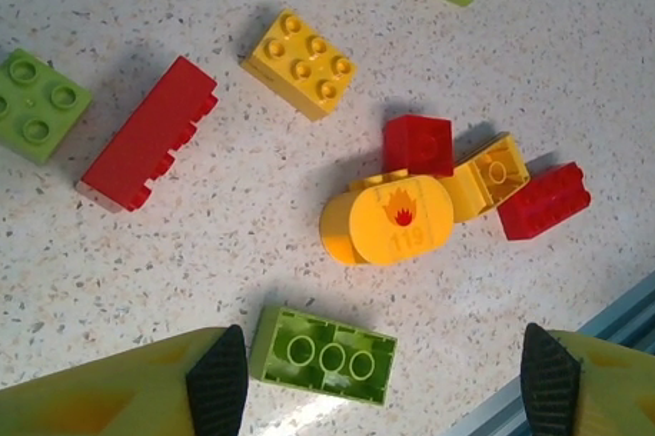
Along its longest axis, how long is the light green brick near (325, 355) in centimetres? Digits only.
6.7
Along its longest axis, how long is the long red brick near (149, 132) in centimetres? Digits only.
6.2
Find the true width of the yellow six-stud brick near (298, 63). Measure in centimetres. Digits only.
4.7
I'd like to know which is nearer the camera: the green square brick near (26, 103) or the small red brick near (416, 143).
green square brick
Would the small red brick near (416, 143) make it through a 6 centimetres-wide passage? (Y/N)
Y
Need to know the nearer one: the yellow six-stud brick near (298, 63) or the desk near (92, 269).
desk
Judging from the image, how far is the small yellow brick near (492, 172) from the yellow six-stud brick near (298, 63) in centimetres? Digits only.
13.7
What would you say the width of the light green brick near (325, 355) is in centimetres? Digits only.
3.1
